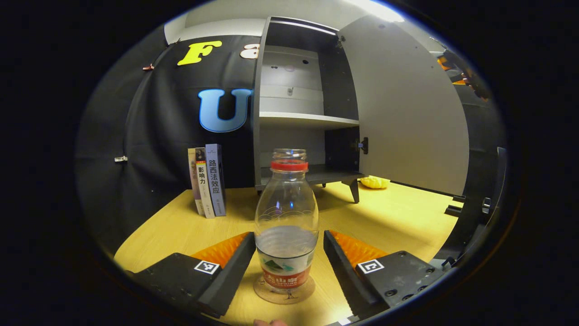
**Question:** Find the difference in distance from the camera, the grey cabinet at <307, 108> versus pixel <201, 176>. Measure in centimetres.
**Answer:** In this image, the grey cabinet at <307, 108> is behind pixel <201, 176> by roughly 31.0cm.

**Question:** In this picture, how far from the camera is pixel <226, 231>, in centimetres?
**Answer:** Seen from the camera, pixel <226, 231> lies at a depth of 33.0cm.

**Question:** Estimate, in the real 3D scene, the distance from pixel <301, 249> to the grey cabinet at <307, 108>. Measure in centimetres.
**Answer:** Going straight from pixel <301, 249> to the grey cabinet at <307, 108> covers 68.8cm.

